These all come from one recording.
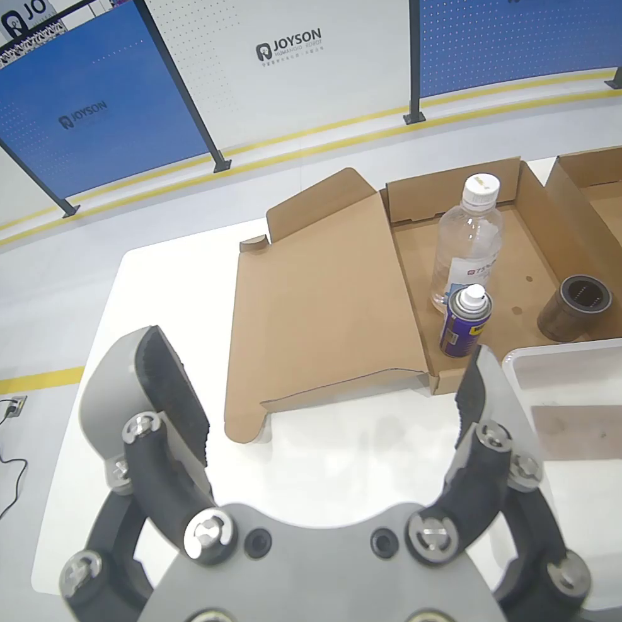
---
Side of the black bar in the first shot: right.
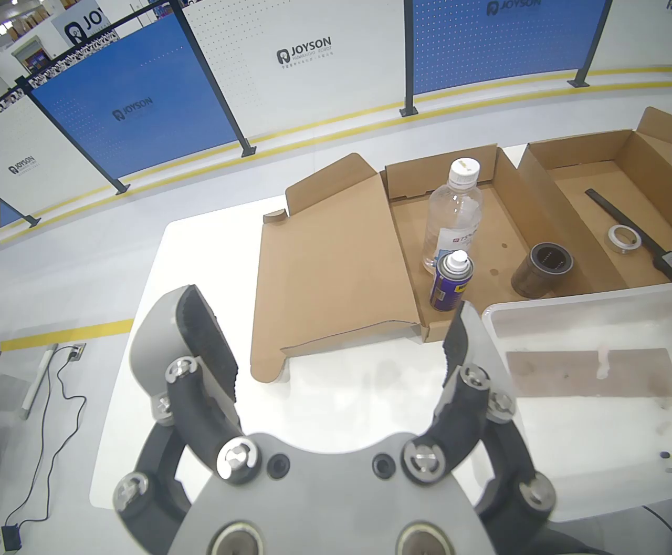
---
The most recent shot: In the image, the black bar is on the right.
